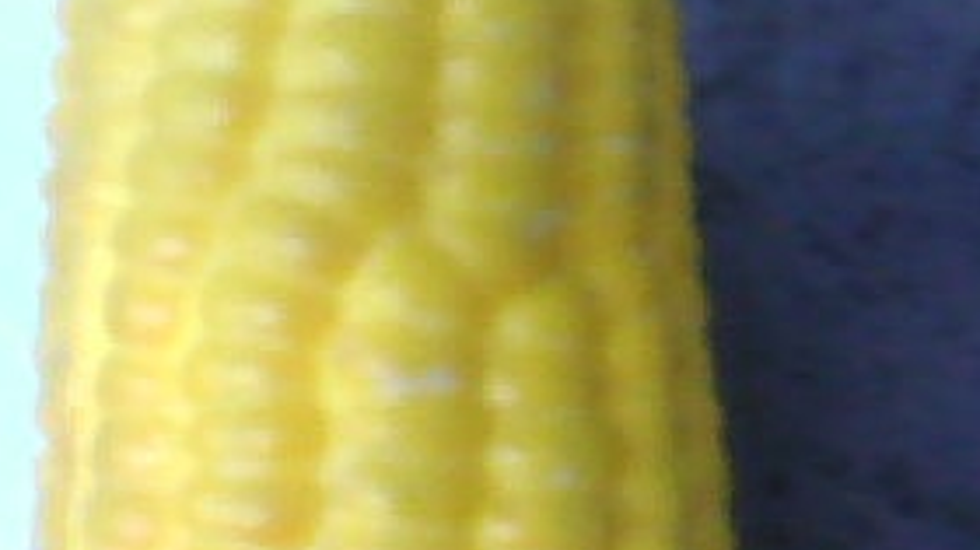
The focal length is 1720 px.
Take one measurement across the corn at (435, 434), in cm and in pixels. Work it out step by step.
Actual size ≈ 4.2 cm
Edges: (47, 434), (719, 434)
Size in the image = 719 - 47 = 672 px
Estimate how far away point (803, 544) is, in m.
0.181
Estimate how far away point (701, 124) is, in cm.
18.7
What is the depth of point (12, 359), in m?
0.200
